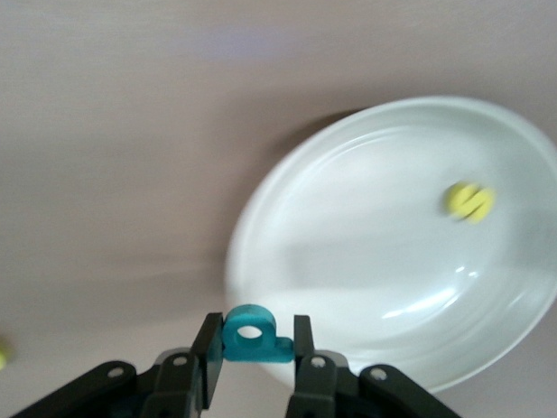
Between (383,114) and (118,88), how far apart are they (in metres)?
0.14

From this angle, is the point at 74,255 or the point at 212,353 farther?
the point at 74,255

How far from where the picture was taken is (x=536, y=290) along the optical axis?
0.717 feet

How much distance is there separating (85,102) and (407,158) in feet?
0.57

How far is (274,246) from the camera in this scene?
208mm

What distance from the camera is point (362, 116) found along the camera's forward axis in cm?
17.1

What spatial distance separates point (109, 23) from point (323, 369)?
0.587ft

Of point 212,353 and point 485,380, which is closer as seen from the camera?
point 212,353

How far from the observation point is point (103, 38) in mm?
169

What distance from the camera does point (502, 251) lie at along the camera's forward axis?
0.721 feet

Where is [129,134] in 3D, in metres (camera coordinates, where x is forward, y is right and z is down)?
(0.186, -0.079, -0.039)

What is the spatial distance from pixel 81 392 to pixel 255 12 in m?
0.17

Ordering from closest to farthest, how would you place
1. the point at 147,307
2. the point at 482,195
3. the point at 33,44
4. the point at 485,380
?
the point at 33,44, the point at 482,195, the point at 147,307, the point at 485,380

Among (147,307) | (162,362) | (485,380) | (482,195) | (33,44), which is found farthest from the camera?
(485,380)

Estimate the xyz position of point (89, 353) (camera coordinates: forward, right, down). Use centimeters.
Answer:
(23.7, -12.8, 9.8)

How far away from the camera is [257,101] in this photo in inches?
7.23

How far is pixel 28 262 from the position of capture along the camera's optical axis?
0.687 ft

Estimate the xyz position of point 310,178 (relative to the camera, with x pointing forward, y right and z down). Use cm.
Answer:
(19.4, 1.8, -1.7)

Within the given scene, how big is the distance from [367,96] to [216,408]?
24.4 cm

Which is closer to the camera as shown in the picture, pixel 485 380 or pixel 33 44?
pixel 33 44

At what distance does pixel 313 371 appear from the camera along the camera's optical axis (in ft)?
0.37

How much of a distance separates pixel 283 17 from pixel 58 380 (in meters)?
0.27

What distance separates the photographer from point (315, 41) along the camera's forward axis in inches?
6.88
